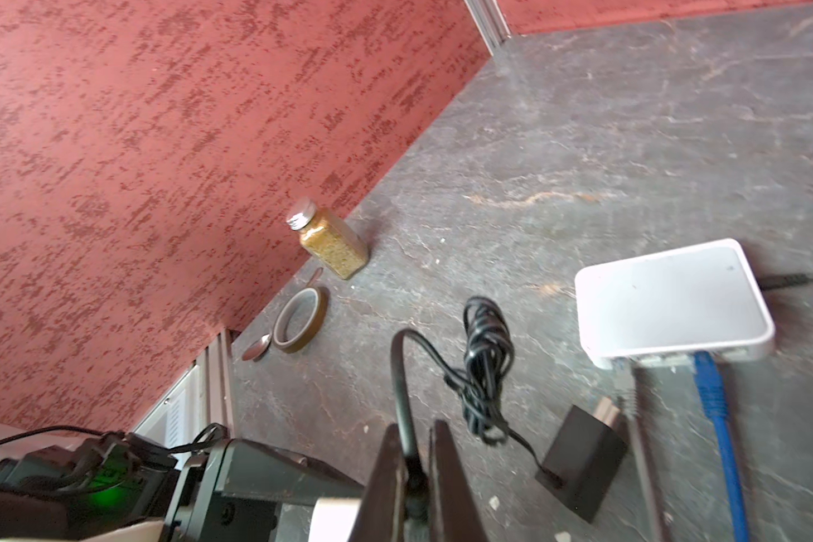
Prompt: How far would I have to move to get from the tape roll at (314, 294) to the plug at (586, 453) in a straight line (centimeters)?
Response: About 39.6 cm apart.

Prompt: I'd like the distance from the camera to the tape roll. Measure in centimeters.
Response: Close to 53.4 cm.

Prompt: camera to the plug at (586, 453) distance pls
Measure in centimeters.
Response: Maybe 22.1 cm.

